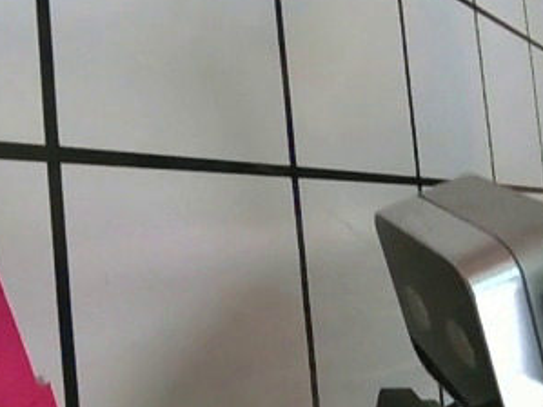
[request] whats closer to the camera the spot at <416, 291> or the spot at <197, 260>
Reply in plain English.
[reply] Comparing the spot at <416, 291> with the spot at <197, 260>, the nearer to the camera is the spot at <416, 291>.
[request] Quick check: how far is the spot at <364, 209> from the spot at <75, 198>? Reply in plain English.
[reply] The estimated distance from the spot at <75, 198> to the spot at <364, 209> is 140 millimetres.
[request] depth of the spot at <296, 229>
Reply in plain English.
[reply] Seen from the camera, the spot at <296, 229> lies at a depth of 239 millimetres.
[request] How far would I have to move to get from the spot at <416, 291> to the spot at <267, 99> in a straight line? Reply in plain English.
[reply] The direct distance between the spot at <416, 291> and the spot at <267, 99> works out to 103 millimetres.
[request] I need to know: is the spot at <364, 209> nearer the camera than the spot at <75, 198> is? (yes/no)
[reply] no
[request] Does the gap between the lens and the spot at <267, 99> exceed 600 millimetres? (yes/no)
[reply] no
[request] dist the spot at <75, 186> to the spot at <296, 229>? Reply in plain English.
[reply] A straight line from the spot at <75, 186> to the spot at <296, 229> would be 94 millimetres long.
